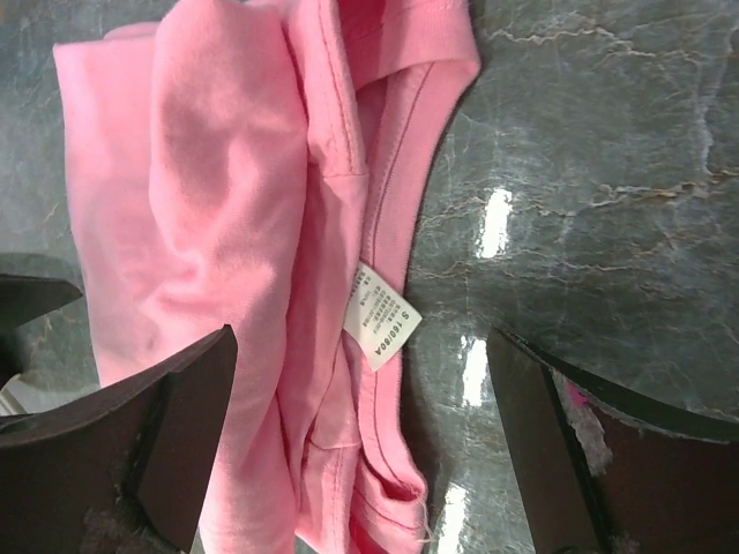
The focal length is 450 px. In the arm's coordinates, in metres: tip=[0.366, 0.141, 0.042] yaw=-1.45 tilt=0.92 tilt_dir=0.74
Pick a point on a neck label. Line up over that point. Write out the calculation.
Neck label: at (382, 315)
Going straight down, the gripper lands at: (403, 324)
Offset right in the image: about -0.010 m
Offset up in the image: about 0.002 m
Image right, in the arm's axes = (cos(yaw), sin(yaw)) = (cos(-1.45), sin(-1.45)) = (0.121, -0.993)
Image up, in the arm's axes = (-sin(yaw), cos(yaw)) = (0.993, 0.121)
Move = offset right * image right + offset up * image up = -0.010 * (0.121, -0.993) + 0.002 * (0.993, 0.121) = (0.001, 0.010) m
Goal = tip + move = (0.366, 0.141) + (0.001, 0.010) = (0.367, 0.151) m
Length of the move = sqrt(0.001^2 + 0.010^2) = 0.010 m
Already lined up (within 0.02 m)? 0.010 < 0.02, so yes
